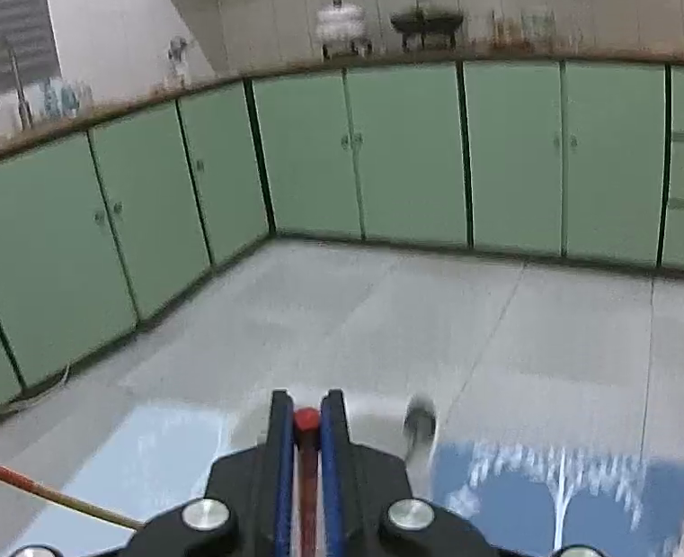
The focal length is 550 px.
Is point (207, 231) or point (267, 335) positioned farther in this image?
point (207, 231)

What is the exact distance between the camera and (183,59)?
98.19 inches

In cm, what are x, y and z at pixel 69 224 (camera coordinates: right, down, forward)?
(-84.7, -16.8, 156.8)

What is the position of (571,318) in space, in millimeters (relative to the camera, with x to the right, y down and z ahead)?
(725, 127, 1634)

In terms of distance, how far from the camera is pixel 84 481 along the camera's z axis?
0.521 metres

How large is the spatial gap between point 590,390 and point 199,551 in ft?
4.743

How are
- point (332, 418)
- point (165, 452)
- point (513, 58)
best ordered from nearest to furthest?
1. point (332, 418)
2. point (165, 452)
3. point (513, 58)

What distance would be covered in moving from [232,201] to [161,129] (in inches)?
19.62

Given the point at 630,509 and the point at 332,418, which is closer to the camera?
the point at 332,418

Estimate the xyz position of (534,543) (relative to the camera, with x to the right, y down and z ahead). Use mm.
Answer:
(163, 220, 404)

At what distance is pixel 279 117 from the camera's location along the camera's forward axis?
88.95 inches

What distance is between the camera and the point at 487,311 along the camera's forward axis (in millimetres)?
1756

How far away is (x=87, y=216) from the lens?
5.314 ft

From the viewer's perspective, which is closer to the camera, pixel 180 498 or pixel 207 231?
pixel 180 498

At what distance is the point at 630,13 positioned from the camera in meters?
1.836

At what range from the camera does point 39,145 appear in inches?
56.34

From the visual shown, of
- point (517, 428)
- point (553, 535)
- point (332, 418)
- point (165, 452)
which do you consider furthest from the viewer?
point (517, 428)

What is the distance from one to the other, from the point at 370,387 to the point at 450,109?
3.422ft

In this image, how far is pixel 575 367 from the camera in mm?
1416

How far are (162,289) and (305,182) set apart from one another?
786 millimetres

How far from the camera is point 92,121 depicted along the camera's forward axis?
5.187 ft

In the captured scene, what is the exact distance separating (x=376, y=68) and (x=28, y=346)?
1.553 meters
